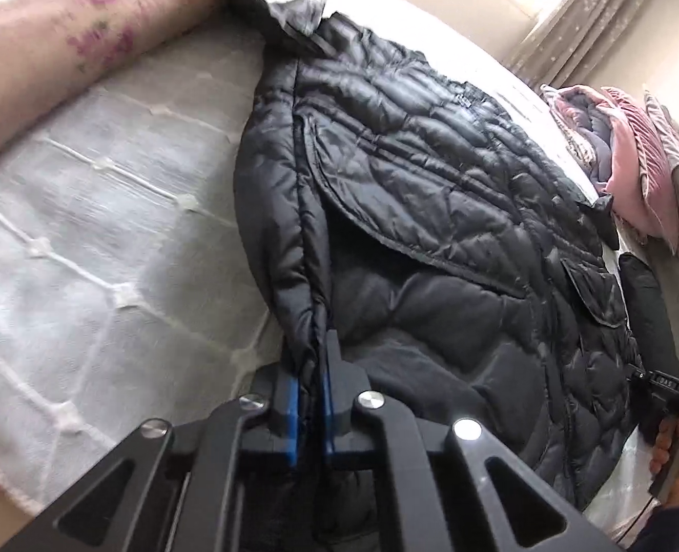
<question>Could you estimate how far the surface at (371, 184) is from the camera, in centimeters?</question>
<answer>18.9 centimeters</answer>
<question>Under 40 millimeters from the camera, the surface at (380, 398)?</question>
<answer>No</answer>
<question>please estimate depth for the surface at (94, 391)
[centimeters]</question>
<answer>11.5 centimeters</answer>
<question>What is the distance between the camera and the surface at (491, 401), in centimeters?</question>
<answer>15.0 centimeters</answer>
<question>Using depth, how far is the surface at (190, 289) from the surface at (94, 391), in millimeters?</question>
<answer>79 millimeters</answer>
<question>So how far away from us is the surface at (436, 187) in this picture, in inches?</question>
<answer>8.3 inches</answer>
